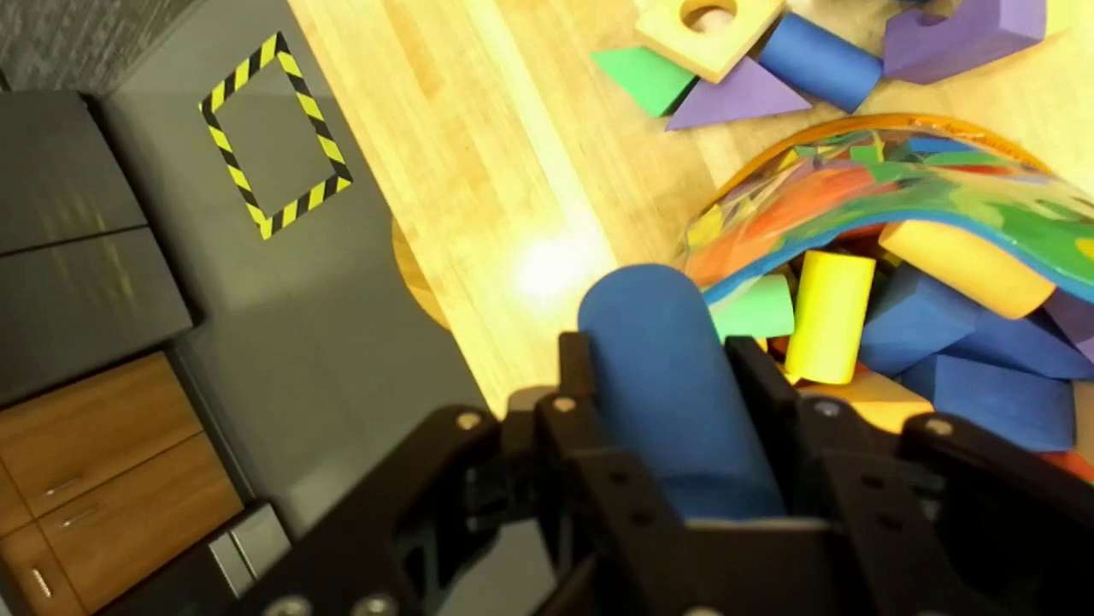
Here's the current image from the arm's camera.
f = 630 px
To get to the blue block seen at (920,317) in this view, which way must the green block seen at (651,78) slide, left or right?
Right.
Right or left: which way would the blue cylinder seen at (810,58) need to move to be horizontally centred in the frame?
Left.
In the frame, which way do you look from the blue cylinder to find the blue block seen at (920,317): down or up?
Down.
